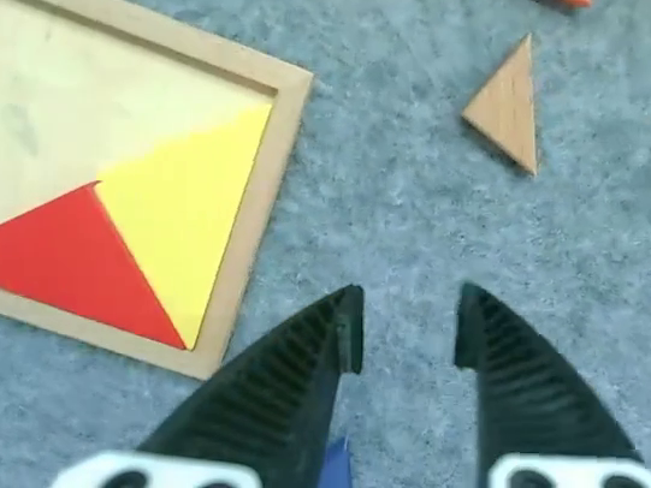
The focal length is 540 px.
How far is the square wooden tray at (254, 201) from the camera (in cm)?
19.3
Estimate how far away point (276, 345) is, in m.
0.102
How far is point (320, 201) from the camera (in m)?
0.197
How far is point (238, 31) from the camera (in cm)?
18.7
